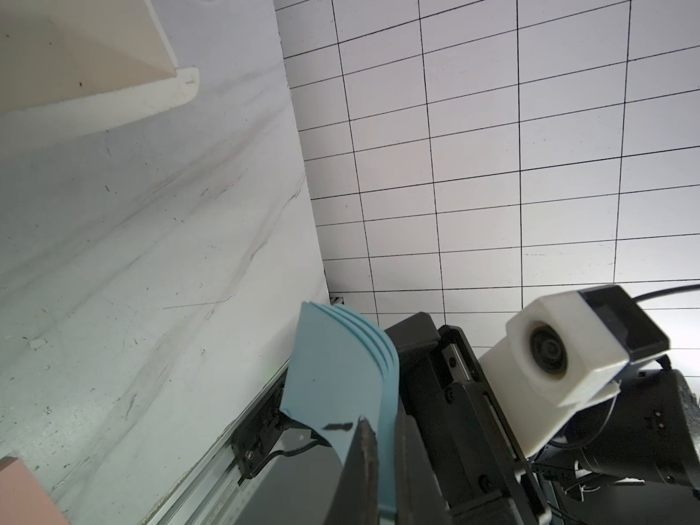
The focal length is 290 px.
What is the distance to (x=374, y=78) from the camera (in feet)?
1.911

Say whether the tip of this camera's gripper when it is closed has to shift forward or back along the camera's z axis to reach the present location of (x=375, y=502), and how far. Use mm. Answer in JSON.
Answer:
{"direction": "back", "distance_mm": 33}

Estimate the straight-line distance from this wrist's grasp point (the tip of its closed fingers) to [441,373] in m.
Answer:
0.078

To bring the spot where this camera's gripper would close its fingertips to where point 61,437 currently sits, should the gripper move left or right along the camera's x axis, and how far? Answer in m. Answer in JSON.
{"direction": "left", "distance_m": 0.230}

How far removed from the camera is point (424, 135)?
58.0 centimetres

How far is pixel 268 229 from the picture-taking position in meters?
0.504

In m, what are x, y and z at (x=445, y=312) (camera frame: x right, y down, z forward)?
(0.227, 0.109, 0.672)

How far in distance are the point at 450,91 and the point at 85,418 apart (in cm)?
65.2

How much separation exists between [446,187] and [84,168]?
0.537 meters

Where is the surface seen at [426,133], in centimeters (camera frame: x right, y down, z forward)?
(15.7, -24.3, 57.7)

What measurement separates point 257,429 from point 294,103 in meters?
0.586

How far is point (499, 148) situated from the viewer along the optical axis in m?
0.542

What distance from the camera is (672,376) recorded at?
14.1 centimetres

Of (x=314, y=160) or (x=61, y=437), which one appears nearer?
(x=61, y=437)

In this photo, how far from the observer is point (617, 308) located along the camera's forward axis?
0.344 ft

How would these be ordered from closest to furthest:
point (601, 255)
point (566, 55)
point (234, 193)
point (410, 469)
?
point (410, 469)
point (234, 193)
point (566, 55)
point (601, 255)

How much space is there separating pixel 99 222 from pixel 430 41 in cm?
56.6

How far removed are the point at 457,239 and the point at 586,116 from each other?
30.2 centimetres

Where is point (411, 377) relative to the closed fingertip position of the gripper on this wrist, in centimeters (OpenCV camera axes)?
(2.6, 1.0, 6.9)

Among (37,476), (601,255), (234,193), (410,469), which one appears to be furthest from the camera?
(601,255)

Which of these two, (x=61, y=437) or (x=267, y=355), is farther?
(x=267, y=355)

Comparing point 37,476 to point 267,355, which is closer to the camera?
point 37,476

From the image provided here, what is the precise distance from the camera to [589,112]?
1.574 feet

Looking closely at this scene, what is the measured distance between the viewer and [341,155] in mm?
647

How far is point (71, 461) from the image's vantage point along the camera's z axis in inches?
10.09

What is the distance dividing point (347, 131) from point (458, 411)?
1.942 feet

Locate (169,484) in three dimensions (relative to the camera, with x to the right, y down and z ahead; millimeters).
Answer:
(-185, 216, 327)
